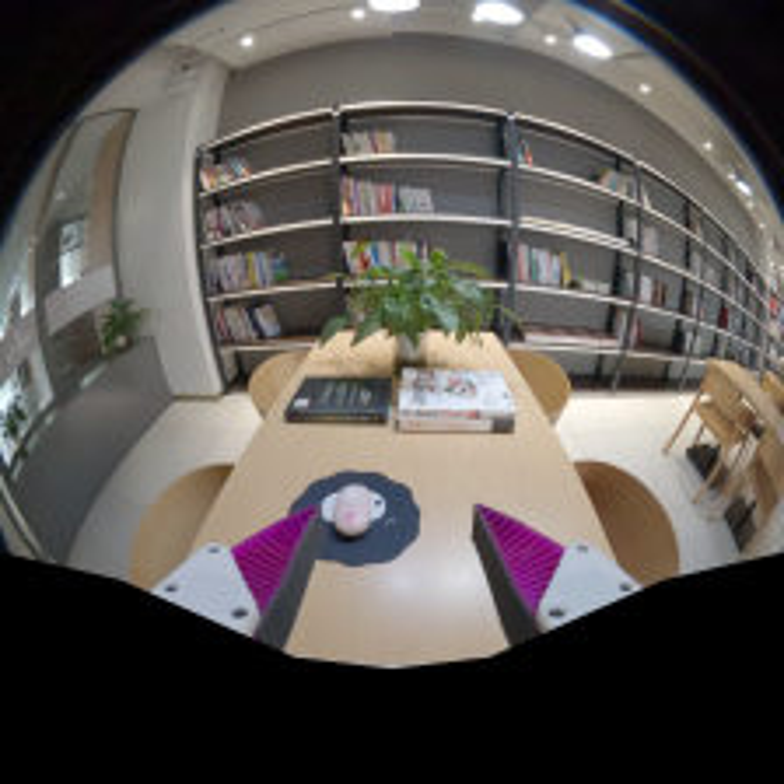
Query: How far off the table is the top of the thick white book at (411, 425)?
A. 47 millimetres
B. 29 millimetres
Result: B
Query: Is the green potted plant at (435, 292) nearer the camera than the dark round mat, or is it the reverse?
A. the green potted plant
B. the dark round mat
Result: B
